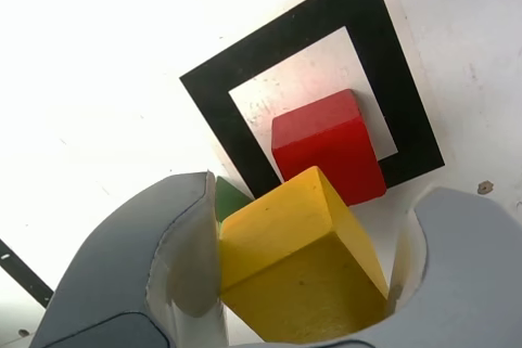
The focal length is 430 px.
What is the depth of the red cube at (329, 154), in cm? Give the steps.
Physical span: about 3.9 cm
Edge pixels: (282, 173), (369, 140)
Span in the image = sqrt((369 - 282)^2 + (173 - 140)^2) = 93 px
Depth = focal length * physical span / span in the image = 430 * 3.9 / 93 = 18.0 cm
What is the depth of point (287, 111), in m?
0.215
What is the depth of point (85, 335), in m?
0.072
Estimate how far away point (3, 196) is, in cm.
26.9
